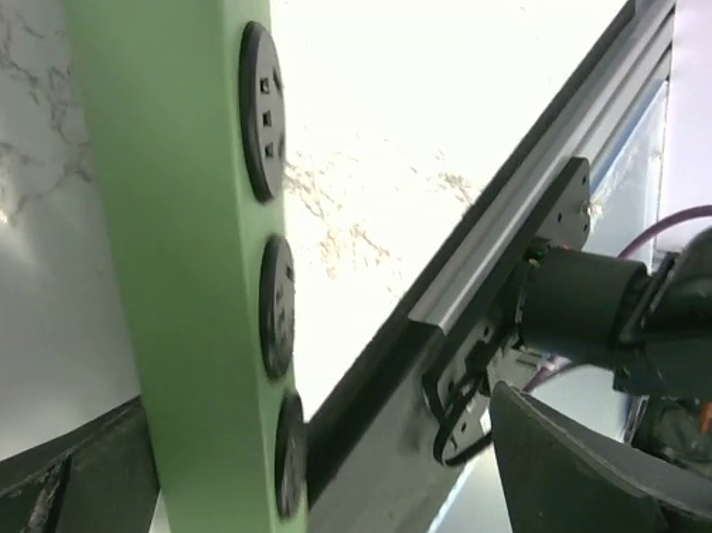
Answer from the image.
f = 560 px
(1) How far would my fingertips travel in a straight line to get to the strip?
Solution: 2.2 in
